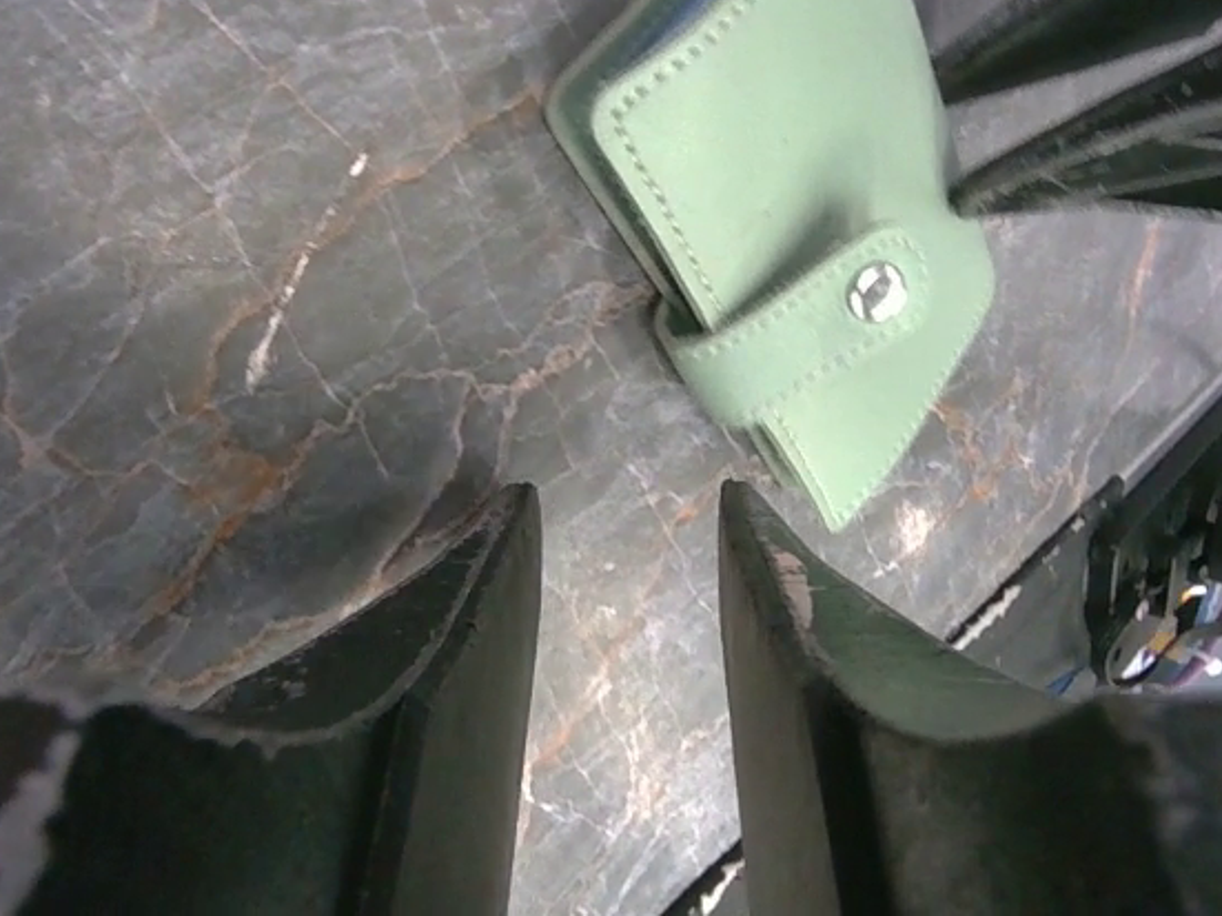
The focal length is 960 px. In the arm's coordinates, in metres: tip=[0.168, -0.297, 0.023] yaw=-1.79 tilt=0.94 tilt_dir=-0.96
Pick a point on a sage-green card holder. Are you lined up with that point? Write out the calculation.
Sage-green card holder: pixel (744, 116)
Spot straight below the gripper: (564, 482)
Gap right in the picture ~ 0.020 m
Gap up in the picture ~ 0.059 m
Picture right, in the arm's axes = (cos(yaw), sin(yaw)) = (cos(-1.79), sin(-1.79)) = (-0.217, -0.976)
Picture up, in the arm's axes = (-sin(yaw), cos(yaw)) = (0.976, -0.217)
Move = gap right * picture right + gap up * picture up = 0.020 * (-0.217, -0.976) + 0.059 * (0.976, -0.217) = (0.053, -0.032) m
Goal = tip + move = (0.168, -0.297) + (0.053, -0.032) = (0.221, -0.329) m
Distance to move = sqrt(0.053**2 + (-0.032)**2) = 0.062 m
Lined up (within 0.02 m)? 0.062 >= 0.02, so no
